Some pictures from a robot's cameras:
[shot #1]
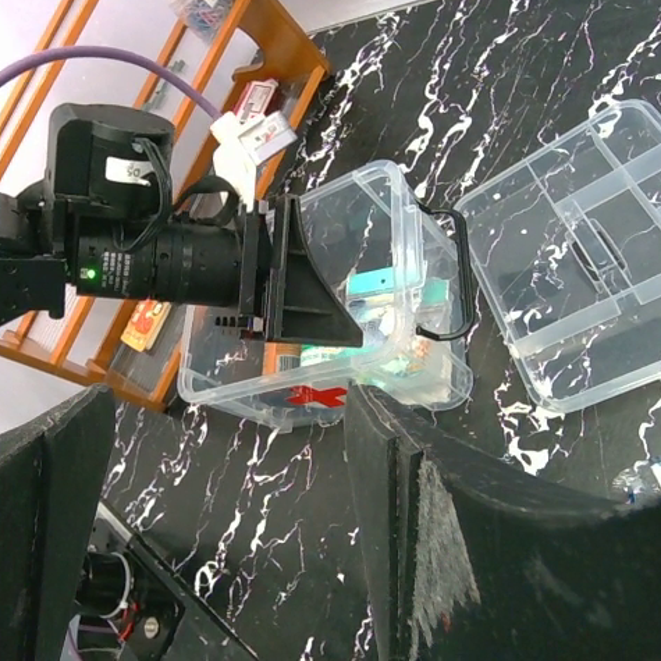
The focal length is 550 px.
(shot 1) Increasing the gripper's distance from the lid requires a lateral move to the left.
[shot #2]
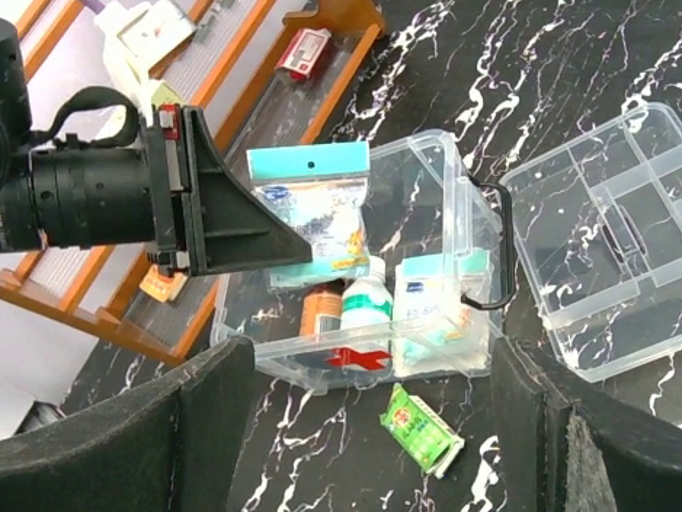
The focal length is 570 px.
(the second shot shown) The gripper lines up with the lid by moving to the right.
